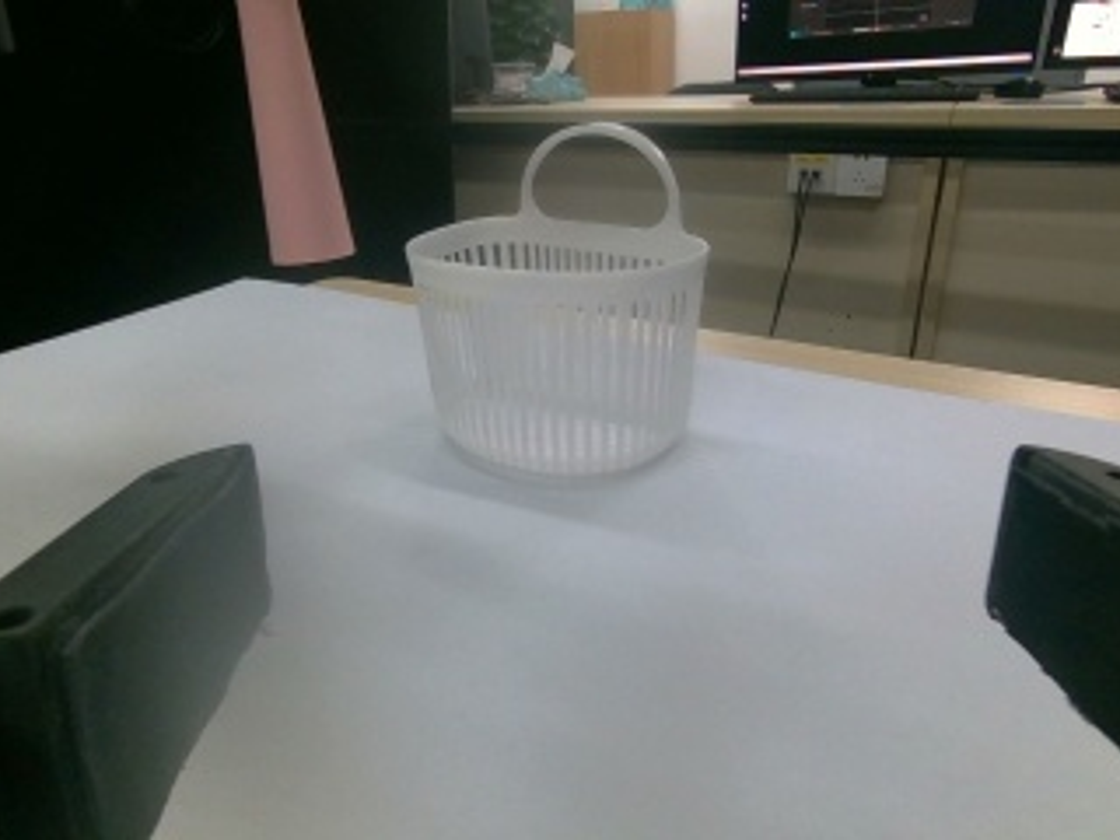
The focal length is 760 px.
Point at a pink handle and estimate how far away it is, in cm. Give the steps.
Position in the image: (309, 236)
Edges: (257, 135), (322, 124)
Apparent size = sqrt((322 - 257)^2 + (135 - 124)^2) = 66 px
Physical size ≈ 2.3 cm
Distance from the camera = focal length * physical size / apparent size = 760 * 2.3 / 66 = 26.5 cm
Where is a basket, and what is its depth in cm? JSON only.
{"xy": [558, 299], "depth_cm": 29.7}
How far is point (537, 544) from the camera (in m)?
0.294
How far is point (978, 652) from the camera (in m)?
0.232
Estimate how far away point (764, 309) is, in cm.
155.2
